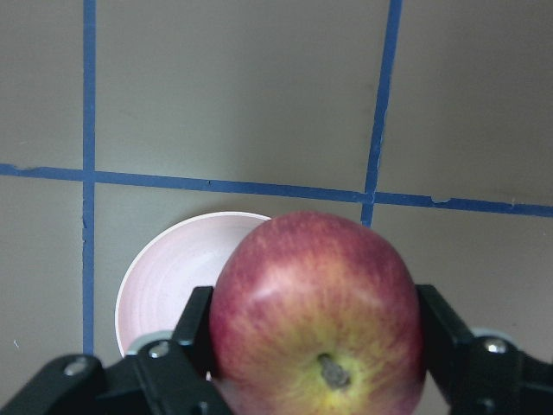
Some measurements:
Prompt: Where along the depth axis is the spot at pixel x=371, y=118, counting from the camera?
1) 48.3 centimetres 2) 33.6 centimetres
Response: 2

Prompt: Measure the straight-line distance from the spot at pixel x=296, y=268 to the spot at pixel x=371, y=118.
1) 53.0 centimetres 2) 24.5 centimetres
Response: 2

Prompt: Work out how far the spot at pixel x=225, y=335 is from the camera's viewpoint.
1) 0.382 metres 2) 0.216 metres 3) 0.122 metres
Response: 3

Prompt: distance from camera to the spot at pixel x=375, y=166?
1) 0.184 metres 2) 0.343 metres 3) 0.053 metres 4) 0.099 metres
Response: 2

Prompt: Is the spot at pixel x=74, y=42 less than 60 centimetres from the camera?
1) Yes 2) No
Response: 1

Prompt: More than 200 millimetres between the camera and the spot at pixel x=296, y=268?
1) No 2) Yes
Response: 1

